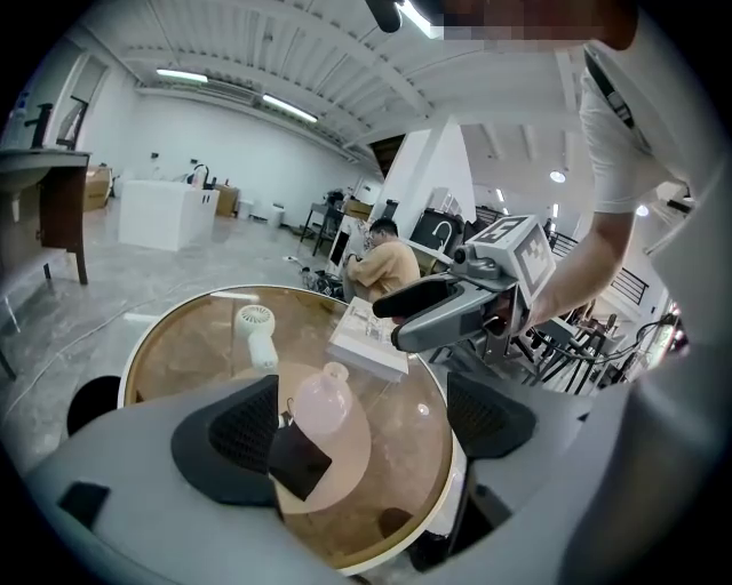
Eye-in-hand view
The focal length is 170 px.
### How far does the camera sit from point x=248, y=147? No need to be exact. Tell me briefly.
Somewhere near 3.0m.

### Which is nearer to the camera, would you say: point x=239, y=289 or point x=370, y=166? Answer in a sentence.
Point x=239, y=289 sits closer.

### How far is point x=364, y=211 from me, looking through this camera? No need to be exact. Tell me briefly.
3.1m or so.

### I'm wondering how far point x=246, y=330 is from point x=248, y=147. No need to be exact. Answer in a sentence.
The distance is about 5.4m.

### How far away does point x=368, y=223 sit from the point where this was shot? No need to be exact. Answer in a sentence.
Its depth is about 2.0m.

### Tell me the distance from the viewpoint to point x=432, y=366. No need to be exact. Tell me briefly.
1.3m.

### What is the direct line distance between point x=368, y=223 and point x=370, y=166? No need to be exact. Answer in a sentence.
My estimate is 3.9m.

